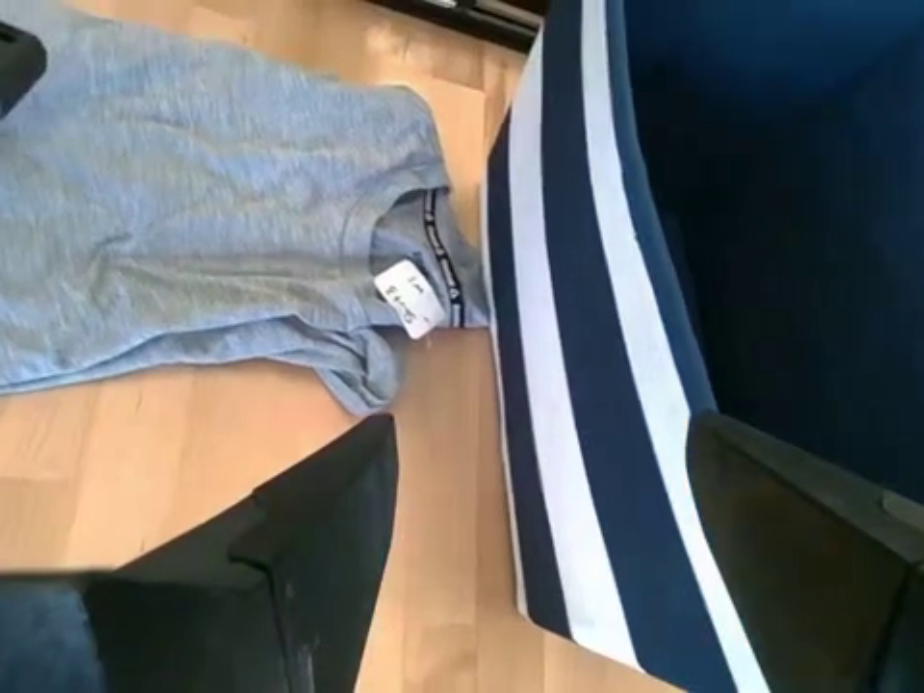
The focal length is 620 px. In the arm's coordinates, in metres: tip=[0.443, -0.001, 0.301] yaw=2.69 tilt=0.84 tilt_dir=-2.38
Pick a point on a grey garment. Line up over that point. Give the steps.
Grey garment: pixel (156, 224)
Spot straight below the gripper: (318, 570)
Offset right in the picture ~ -0.124 m
Offset up in the picture ~ 0.201 m
Picture right, in the arm's axes = (cos(yaw), sin(yaw)) = (cos(2.69), sin(2.69)) = (-0.900, 0.436)
Picture up, in the arm's axes = (-sin(yaw), cos(yaw)) = (-0.436, -0.900)
Move = offset right * picture right + offset up * picture up = -0.124 * (-0.900, 0.436) + 0.201 * (-0.436, -0.900) = (0.024, -0.235) m
Goal = tip + move = (0.443, -0.001) + (0.024, -0.235) = (0.467, -0.236) m
Length of the move = sqrt(0.024**2 + (-0.235)**2) = 0.236 m
Already lined up (within 0.02 m)? 0.236 >= 0.02, so no
